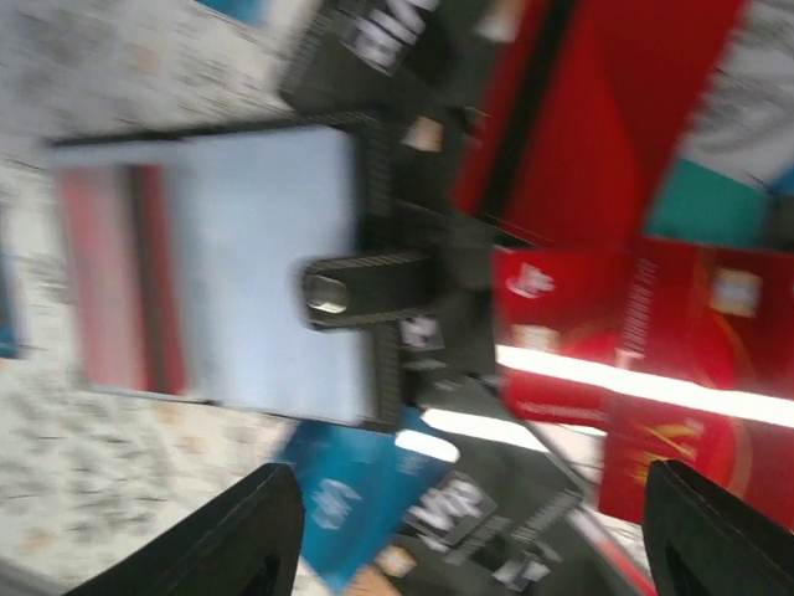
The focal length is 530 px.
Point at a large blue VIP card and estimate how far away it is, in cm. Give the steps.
Pixel: (365, 471)
Edge pixels: (297, 429), (399, 525)
Apparent size = sqrt((399 - 297)**2 + (525 - 429)**2) = 140 px
Physical size ~ 5.1 cm
Distance from the camera = focal length * physical size / apparent size = 530 * 5.1 / 140 = 19.3 cm
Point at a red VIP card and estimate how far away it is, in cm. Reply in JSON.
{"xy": [744, 317], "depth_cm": 13.5}
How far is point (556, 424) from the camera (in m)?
0.164
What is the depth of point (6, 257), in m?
0.238
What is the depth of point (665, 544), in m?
0.091
